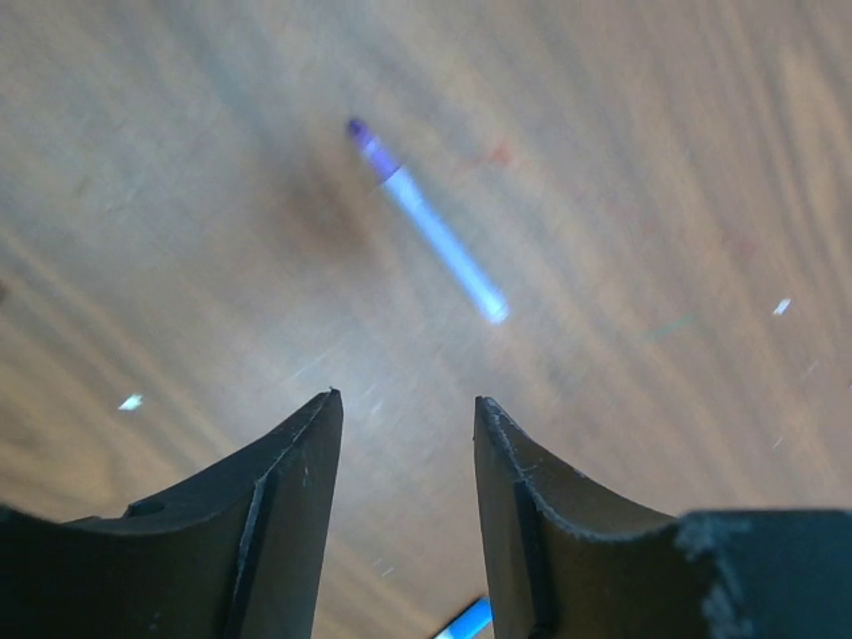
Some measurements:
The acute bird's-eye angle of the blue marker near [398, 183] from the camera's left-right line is 52 deg.
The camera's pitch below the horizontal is 69 deg.
